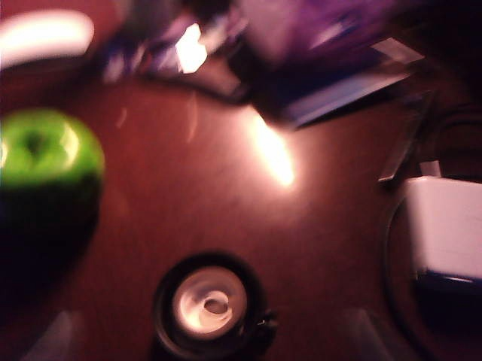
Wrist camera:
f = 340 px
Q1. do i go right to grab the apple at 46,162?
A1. no

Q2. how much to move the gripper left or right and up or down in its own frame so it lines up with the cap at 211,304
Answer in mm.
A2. left 11 mm, then down 76 mm

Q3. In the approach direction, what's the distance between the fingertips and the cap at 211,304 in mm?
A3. about 63 mm

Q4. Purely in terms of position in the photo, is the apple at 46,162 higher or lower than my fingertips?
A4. higher

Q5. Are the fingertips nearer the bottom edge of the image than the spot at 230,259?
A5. yes

